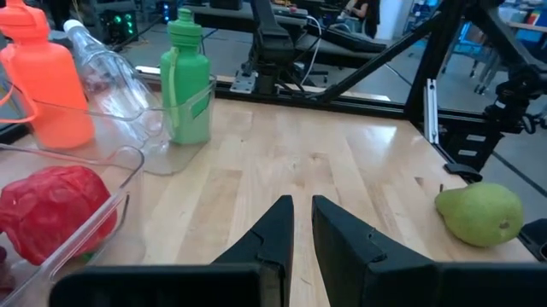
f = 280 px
Question: depth from camera for the point at (14, 136)
Answer: about 41.5 centimeters

Question: How far does the point at (484, 190) sit from the point at (334, 65)?
Answer: about 79.3 centimeters

Question: Tell which is farther away: the point at (258, 45) or the point at (333, 205).
Answer: the point at (258, 45)

Question: what depth is the point at (334, 65) at
Answer: about 101.8 centimeters

Question: If you measured straight from the point at (14, 136) to the point at (258, 45) with a ruler, what would you get?
Answer: about 45.8 centimeters

Question: When you look at this picture and think about how far things are from the camera, which would you say is nearer, the point at (484, 190) or the point at (497, 36)?
Answer: the point at (484, 190)

Question: Along the viewing direction, how far away is the point at (32, 292)?
Answer: about 14.3 centimeters

